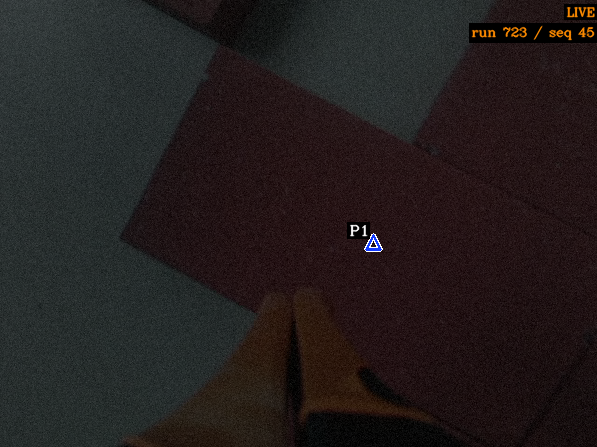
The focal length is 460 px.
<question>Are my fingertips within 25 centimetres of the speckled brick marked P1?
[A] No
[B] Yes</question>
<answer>B</answer>
